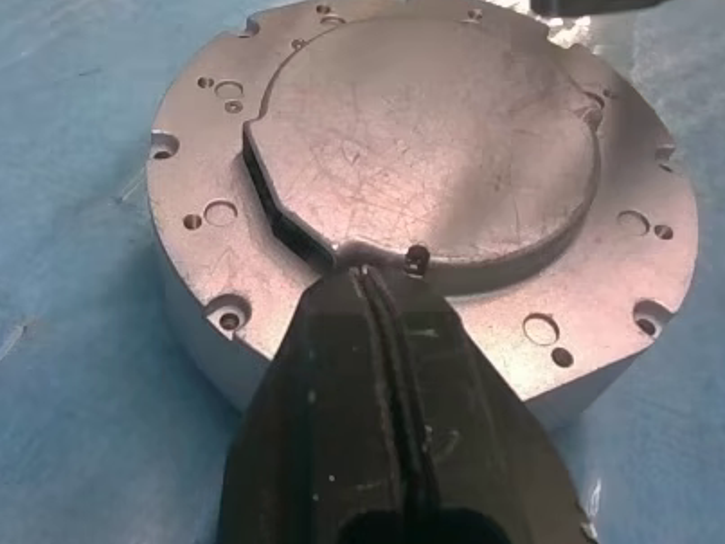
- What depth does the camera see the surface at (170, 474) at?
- 117 millimeters
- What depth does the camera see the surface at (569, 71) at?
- 141 millimeters
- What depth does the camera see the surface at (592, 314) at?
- 112 millimeters
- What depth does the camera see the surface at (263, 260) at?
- 110 millimeters
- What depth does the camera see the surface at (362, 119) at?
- 122 millimeters
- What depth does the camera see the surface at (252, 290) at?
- 107 millimeters
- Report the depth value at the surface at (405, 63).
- 132 millimeters
